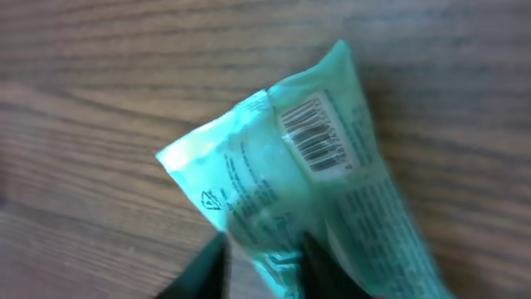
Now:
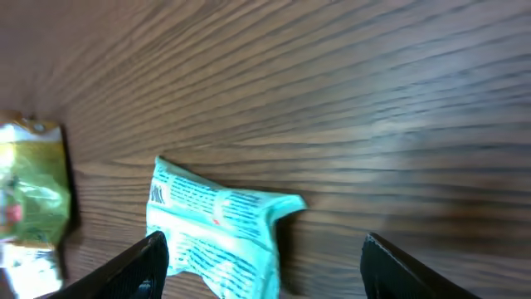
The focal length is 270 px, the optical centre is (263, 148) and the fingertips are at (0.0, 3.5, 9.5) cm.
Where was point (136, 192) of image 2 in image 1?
[117, 154]
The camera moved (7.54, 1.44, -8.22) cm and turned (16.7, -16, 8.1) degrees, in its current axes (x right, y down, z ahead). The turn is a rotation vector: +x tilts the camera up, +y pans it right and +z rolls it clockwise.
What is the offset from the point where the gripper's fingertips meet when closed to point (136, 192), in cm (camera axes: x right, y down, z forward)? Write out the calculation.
Same point in image 1: (117, 154)
Lens distortion: small
Without the rotation = (117, 154) rotated by (-16.7, 16, -8.1) degrees = (206, 246)
Shift in x = 206 - 136 = 70 px
Pixels from centre = 206 - 263 = -57 px
Depth = (focal length * move right - pixels from centre * move ahead) / shift = (270 * 7.54 - (-57) * (-8.22)) / 70 = (2035.8 - 468.54) / 70 = 1567.26 / 70 = 22.4 cm
Right of the camera = (x - centre x) * depth / focal length = (136 - 263) * 22.4 / 270 = -10.5 cm
Down from the camera = (y - centre y) * depth / focal length = (192 - 148) * 22.4 / 270 = 3.7 cm
From the fingertips = (right, down, depth) - fingertips = (-10.5, 3.7, 22.4) - (0.0, 3.5, 9.5) = (-10.5, 0.2, 12.9) cm
Would the fingertips close on that exact spot? no
